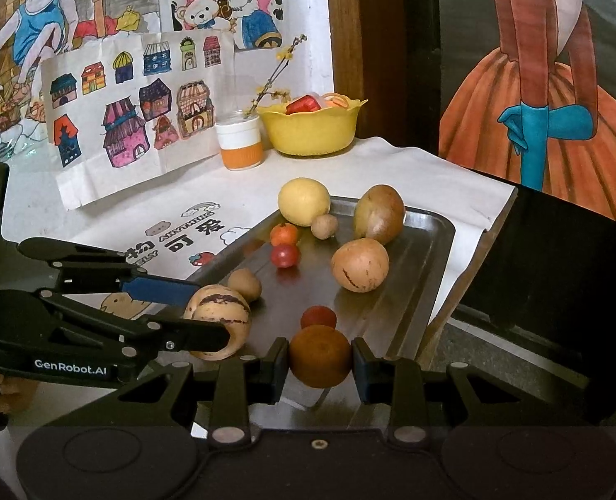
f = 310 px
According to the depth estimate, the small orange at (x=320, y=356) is 129 millimetres from the camera.
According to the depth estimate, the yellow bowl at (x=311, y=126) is 511 millimetres from the camera.
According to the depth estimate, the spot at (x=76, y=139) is 363 millimetres from the camera.
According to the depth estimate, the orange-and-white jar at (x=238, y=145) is 529 millimetres from the camera.
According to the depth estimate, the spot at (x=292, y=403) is 169 millimetres from the camera.
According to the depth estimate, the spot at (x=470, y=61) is 582 millimetres from the camera.
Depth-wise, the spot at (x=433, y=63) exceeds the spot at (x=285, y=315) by 409 millimetres.
